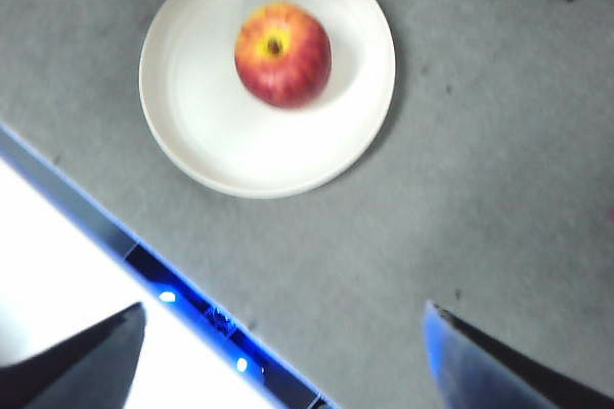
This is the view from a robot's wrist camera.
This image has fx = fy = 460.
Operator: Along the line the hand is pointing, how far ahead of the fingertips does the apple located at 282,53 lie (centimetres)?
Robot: Roughly 22.5 centimetres
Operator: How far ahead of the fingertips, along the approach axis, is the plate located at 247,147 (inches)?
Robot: Roughly 10.1 inches
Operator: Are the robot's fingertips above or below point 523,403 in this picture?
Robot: Above
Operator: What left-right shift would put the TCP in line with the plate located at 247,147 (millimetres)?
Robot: 38 millimetres to the left
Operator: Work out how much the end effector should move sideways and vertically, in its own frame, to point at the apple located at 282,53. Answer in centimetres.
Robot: 0.8 centimetres to the left; 6.8 centimetres up
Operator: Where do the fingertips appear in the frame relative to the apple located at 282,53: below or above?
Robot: Below
